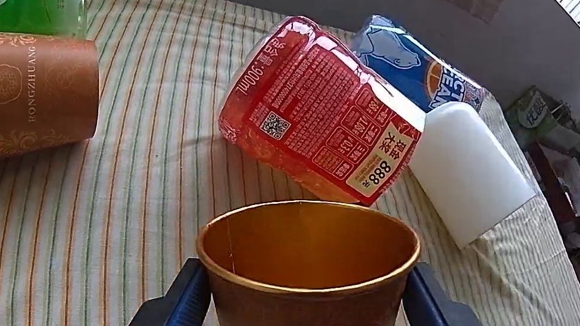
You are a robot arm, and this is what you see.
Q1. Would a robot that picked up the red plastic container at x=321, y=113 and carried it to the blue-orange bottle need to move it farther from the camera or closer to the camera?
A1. Farther.

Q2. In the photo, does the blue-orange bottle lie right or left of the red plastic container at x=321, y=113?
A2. Right.

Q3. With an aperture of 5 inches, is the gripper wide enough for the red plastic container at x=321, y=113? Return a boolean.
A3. True

